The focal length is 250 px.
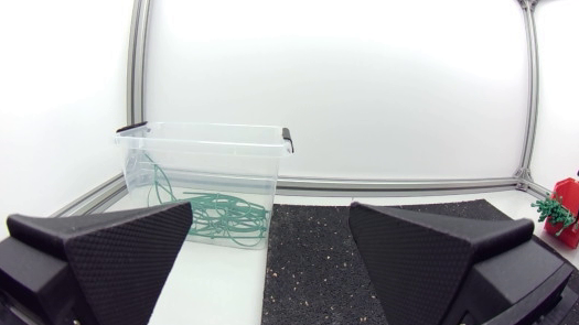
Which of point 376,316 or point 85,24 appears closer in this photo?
point 376,316

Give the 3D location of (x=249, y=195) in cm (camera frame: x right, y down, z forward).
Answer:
(-5.6, 4.7, 34.9)

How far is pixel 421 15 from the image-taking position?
54.4 cm

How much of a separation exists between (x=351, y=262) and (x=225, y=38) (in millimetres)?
561

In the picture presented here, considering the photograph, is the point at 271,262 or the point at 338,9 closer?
the point at 271,262

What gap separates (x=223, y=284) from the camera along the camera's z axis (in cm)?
29.6

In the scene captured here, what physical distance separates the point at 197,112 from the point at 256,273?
0.438 metres

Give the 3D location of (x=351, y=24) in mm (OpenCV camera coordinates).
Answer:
(164, -345, 552)

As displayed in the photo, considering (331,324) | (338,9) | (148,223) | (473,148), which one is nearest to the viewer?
(148,223)

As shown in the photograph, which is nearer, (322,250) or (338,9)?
(322,250)

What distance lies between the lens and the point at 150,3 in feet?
1.620

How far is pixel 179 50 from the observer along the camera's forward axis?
0.552 m

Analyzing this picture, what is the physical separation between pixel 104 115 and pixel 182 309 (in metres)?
0.451

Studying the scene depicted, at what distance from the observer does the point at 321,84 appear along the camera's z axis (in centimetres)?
59.3

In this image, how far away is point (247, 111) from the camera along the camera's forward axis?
1.987ft

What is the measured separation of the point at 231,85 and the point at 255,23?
169mm

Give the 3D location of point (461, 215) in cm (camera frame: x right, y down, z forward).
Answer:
(40.3, 13.1, 47.6)

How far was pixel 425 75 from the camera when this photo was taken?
593mm

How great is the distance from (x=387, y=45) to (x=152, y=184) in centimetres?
62.2

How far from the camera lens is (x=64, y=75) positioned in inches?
11.58

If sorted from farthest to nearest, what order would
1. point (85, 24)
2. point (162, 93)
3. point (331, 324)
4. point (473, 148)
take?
point (473, 148) > point (162, 93) > point (85, 24) > point (331, 324)

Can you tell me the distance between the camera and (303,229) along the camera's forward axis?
1.424 ft

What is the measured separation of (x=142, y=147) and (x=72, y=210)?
0.698 feet
